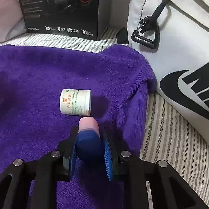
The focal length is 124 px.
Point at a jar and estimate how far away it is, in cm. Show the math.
Position in the image: (75, 102)
Edges: (59, 102), (91, 103)
Apparent span = sqrt((91 - 59)^2 + (103 - 102)^2) = 32 px
Real span ≈ 3.3 cm
Distance from the camera = focal length * real span / apparent span = 124 * 3.3 / 32 = 12.8 cm
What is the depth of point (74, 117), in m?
0.14
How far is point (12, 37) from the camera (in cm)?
27.7
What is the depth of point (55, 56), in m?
0.17
